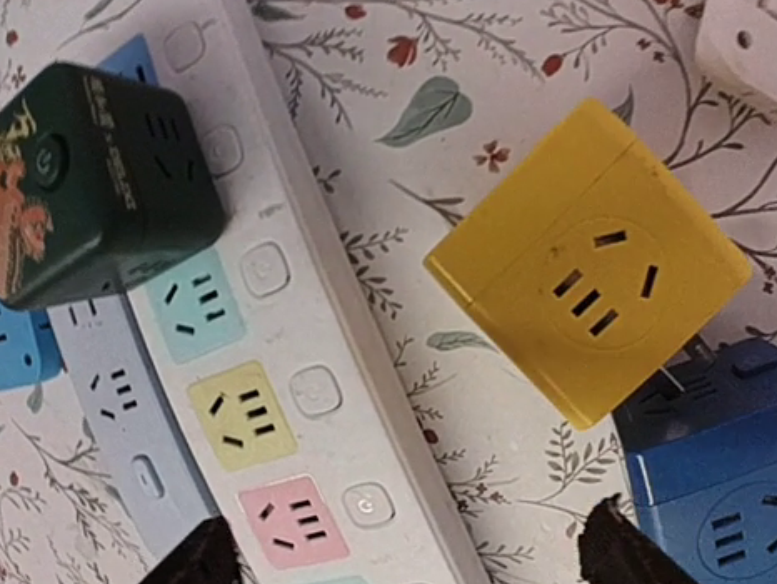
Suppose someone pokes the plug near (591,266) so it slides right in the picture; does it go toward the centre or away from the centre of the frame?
away from the centre

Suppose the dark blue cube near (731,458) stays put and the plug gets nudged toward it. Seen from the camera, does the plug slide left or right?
right

